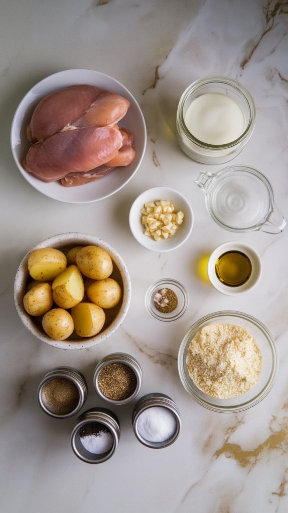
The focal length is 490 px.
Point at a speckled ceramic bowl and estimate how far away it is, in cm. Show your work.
Location: (110, 313)
Edges: (20, 318), (126, 266)
Size in the image = √((126 − 20)² + (318 − 266)²) = 118 px
True size ≈ 19.0 cm
Distance = focal length × true size ÷ size in the image = 490 × 19.0 ÷ 118 = 78.9 cm
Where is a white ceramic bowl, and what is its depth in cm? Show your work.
Location: (127, 121)
Edges: (46, 77), (109, 195)
Size in the image = √((109 − 46)² + (195 − 77)²) = 134 px
True size ≈ 22.8 cm
Distance = focal length × true size ÷ size in the image = 490 × 22.8 ÷ 134 = 83.4 cm
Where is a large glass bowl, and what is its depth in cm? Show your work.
Location: (266, 363)
Edges: (217, 411), (248, 314)
Size in the image = √((248 − 217)² + (411 − 314)²) = 102 px
True size ≈ 17.7 cm
Distance = focal length × true size ÷ size in the image = 490 × 17.7 ÷ 102 = 85.0 cm
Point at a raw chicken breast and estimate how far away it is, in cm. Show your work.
Location: (75, 110)
Edges: (30, 122), (127, 99)
Size in the image = √((127 − 30)² + (122 − 99)²) = 100 px
True size ≈ 16.3 cm
Distance = focal length × true size ÷ size in the image = 490 × 16.3 ÷ 100 = 79.9 cm
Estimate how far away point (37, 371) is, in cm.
88.7
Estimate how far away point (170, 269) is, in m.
0.889
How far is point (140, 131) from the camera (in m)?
0.840
